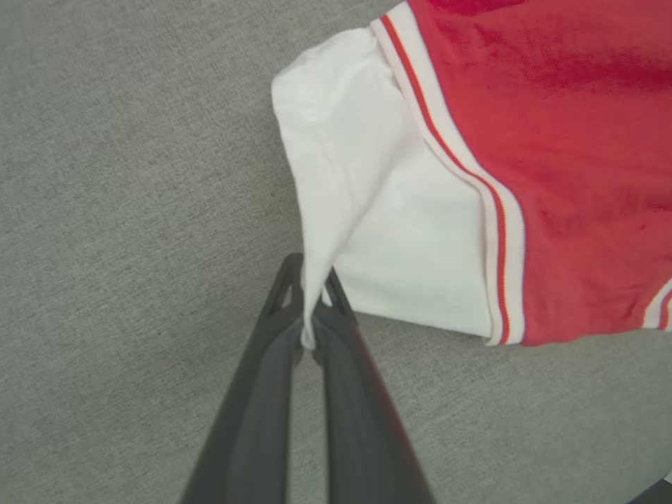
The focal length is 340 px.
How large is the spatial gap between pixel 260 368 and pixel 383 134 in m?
0.118

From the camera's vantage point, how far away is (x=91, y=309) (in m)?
0.147

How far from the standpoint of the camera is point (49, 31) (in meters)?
0.147

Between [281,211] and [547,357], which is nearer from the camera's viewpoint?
[281,211]

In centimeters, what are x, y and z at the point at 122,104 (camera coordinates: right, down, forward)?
(-10.2, -7.1, 15.0)

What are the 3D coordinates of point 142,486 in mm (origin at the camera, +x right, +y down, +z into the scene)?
(-91, 111, 152)

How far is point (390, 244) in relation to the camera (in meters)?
0.157

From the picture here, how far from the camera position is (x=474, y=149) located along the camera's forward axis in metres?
0.167

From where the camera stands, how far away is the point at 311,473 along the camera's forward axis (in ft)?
0.531

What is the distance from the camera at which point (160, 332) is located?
15.1 cm

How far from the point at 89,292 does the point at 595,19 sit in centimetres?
26.7

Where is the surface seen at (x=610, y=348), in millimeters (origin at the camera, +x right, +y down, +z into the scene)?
(139, 49, 188)

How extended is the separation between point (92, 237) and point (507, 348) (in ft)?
0.677

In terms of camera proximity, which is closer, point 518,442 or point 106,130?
point 106,130

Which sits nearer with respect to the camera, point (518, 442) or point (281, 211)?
point (281, 211)

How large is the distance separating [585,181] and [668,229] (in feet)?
0.180

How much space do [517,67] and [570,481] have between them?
0.214m

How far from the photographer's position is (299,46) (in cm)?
16.1

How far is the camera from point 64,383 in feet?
0.479

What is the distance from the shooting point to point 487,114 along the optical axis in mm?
169

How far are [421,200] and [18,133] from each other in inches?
7.73
